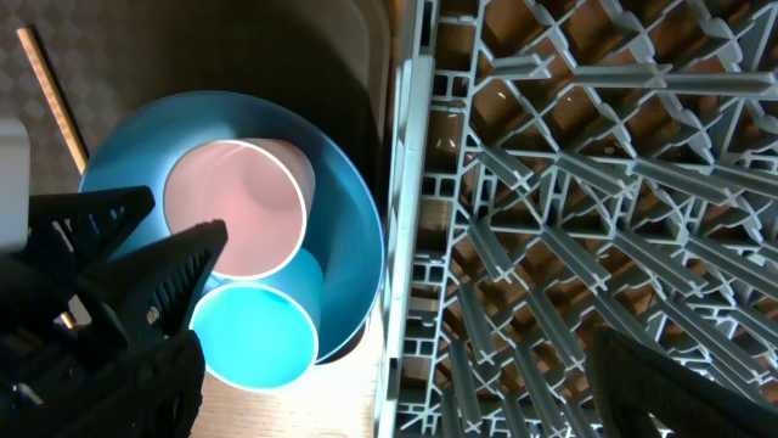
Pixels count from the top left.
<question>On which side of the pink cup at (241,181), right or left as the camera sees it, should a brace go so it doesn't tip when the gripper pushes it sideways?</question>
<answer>left</answer>
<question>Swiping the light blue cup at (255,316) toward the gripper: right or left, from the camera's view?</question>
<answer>right</answer>
